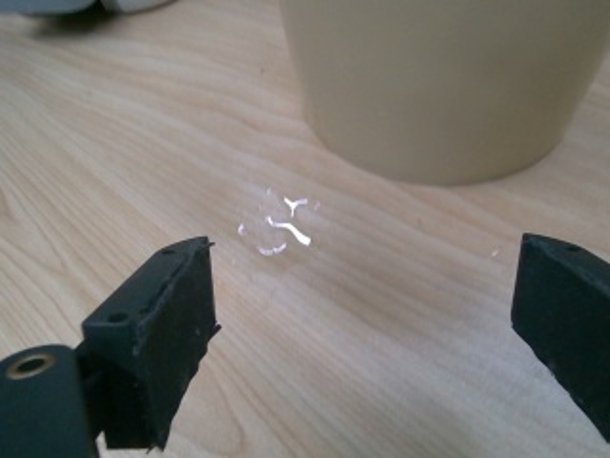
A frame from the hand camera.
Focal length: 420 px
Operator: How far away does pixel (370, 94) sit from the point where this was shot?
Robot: Approx. 15.3 centimetres.
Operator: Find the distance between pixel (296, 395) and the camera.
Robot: Approx. 13.3 centimetres.
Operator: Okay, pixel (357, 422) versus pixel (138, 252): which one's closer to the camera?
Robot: Pixel (357, 422).
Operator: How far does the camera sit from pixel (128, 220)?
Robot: Approx. 18.5 centimetres.
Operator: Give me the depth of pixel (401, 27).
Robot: Approx. 12.6 centimetres.
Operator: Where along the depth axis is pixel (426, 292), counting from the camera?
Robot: Approx. 14.8 centimetres.
